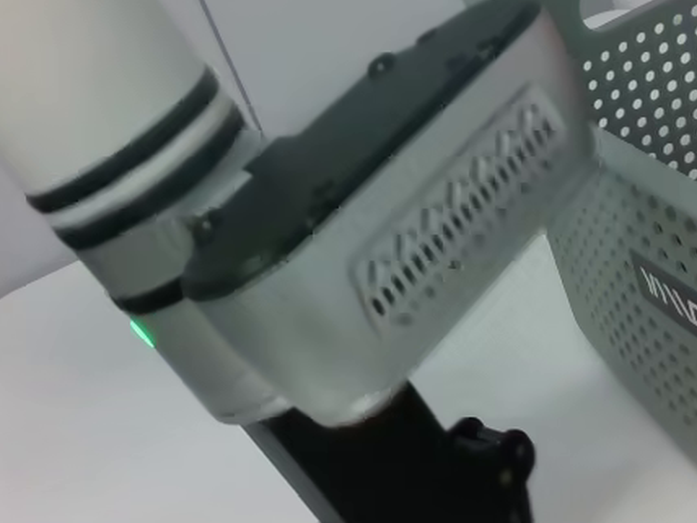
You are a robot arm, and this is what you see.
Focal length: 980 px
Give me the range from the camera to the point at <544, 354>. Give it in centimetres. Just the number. 49.1
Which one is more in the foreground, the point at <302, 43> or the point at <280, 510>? point at <280, 510>
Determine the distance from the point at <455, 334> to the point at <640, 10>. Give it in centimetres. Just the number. 19.0
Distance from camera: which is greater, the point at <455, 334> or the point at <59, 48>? point at <455, 334>
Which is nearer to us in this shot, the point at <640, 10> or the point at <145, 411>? point at <640, 10>
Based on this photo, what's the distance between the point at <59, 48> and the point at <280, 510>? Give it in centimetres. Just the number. 30.5
